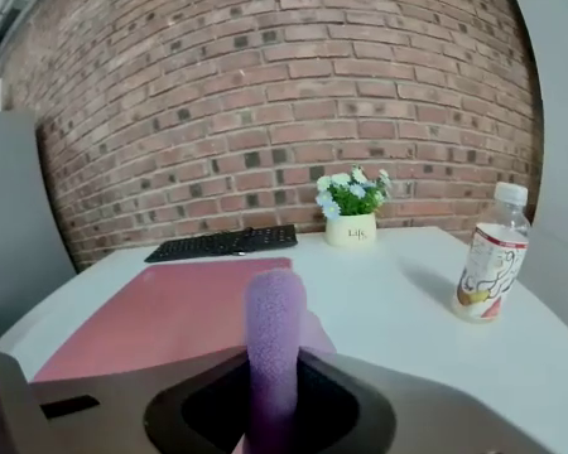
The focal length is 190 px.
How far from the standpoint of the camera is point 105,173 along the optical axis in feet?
1.793

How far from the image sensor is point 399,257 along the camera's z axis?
37.0 centimetres

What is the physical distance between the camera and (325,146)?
516mm

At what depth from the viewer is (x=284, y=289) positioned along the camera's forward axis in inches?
3.60

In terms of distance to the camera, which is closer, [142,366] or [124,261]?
[142,366]

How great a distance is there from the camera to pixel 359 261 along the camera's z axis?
37.6cm

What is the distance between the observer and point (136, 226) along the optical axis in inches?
23.97

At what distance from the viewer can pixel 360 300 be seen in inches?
10.43

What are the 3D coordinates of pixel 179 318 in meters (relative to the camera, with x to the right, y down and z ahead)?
(-0.166, 0.142, 0.256)

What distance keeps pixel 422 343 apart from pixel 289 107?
577 millimetres

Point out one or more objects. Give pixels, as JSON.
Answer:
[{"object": "brick wall", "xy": [277, 73]}]

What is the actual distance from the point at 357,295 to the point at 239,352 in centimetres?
24.3

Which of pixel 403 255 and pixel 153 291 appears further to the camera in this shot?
pixel 403 255

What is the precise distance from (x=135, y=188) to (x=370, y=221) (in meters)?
0.740

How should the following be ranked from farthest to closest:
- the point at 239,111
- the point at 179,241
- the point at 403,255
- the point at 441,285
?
1. the point at 179,241
2. the point at 239,111
3. the point at 403,255
4. the point at 441,285

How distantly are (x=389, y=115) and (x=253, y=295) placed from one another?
61.2 cm

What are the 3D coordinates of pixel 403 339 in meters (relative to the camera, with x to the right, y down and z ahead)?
(0.147, 0.132, 0.185)

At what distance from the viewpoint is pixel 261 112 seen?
1.618 ft
